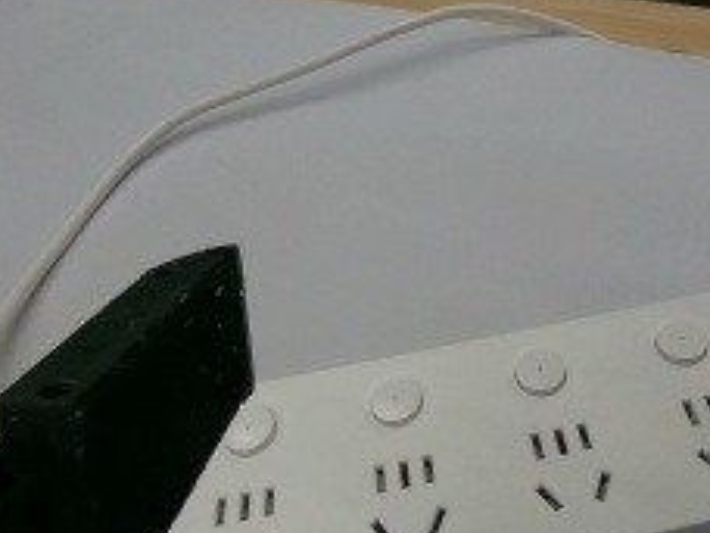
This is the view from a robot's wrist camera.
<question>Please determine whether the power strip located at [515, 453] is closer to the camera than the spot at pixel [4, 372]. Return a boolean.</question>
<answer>true</answer>
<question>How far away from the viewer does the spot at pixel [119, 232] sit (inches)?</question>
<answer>12.9 in</answer>
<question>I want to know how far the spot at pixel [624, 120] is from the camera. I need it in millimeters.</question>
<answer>305 mm</answer>
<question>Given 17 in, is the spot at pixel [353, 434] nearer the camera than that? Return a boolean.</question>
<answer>true</answer>
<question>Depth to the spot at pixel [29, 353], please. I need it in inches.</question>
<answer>11.2 in</answer>
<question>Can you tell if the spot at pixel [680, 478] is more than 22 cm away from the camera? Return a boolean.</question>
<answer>false</answer>
